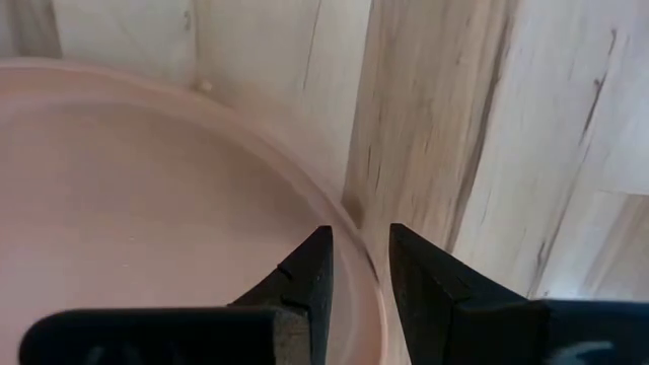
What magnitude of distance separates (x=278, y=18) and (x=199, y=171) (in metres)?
0.054

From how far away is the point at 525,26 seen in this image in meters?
0.097

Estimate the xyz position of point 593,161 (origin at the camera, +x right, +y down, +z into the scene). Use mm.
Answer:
(91, -8, 113)

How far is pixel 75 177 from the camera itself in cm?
10.8

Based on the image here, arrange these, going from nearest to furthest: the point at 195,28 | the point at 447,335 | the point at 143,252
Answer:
the point at 447,335 → the point at 195,28 → the point at 143,252

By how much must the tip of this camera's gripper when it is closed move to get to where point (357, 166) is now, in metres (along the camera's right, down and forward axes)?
(-0.001, -0.024, 0.004)

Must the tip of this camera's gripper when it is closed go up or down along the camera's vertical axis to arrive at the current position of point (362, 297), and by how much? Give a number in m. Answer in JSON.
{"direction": "down", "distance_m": 0.024}

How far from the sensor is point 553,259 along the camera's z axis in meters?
0.127

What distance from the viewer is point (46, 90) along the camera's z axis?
0.321ft

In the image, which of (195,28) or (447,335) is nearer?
(447,335)

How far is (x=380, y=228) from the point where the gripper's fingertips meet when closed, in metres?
0.015

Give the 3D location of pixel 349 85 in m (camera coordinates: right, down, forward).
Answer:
(0.006, -0.031, 0.103)

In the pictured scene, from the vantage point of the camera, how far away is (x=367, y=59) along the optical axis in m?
0.100

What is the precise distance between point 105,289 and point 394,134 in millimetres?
119

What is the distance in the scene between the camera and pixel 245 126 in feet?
0.348

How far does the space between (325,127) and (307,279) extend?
55 mm

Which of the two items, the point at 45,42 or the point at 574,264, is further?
the point at 574,264

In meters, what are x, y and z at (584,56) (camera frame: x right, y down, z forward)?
(0.078, -0.039, 0.100)

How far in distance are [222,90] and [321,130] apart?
34mm

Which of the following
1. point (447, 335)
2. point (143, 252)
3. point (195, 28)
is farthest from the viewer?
point (143, 252)

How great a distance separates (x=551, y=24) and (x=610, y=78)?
0.090ft

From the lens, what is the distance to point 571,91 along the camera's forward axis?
4.08 inches

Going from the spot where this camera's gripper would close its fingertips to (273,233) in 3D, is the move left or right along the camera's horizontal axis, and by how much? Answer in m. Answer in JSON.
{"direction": "left", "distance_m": 0.031}

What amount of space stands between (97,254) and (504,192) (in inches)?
5.79

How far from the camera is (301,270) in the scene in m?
0.072

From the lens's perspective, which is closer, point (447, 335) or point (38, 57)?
point (447, 335)

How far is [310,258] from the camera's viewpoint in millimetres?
79
